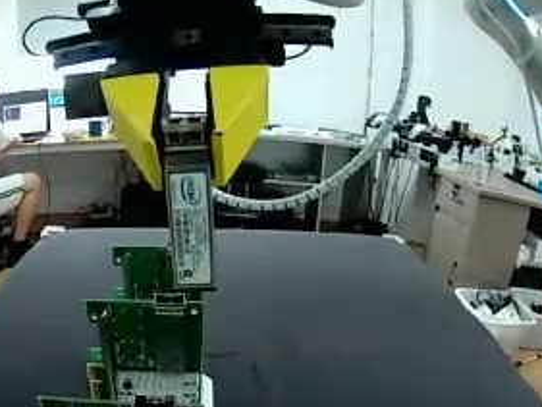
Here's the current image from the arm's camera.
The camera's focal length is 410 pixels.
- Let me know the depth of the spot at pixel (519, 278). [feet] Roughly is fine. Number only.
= 7
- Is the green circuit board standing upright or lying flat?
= The green circuit board is standing upright.
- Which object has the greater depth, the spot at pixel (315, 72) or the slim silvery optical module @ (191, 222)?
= spot at pixel (315, 72)
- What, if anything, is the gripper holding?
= The gripper is holding a slim, silvery, rectangular module with a printed label.
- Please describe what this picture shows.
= A gripper with yellow fingers is positioned over a dark grey surface in a cluttered workroom, with a slim silvery module between its fingers and green circuit boards below.
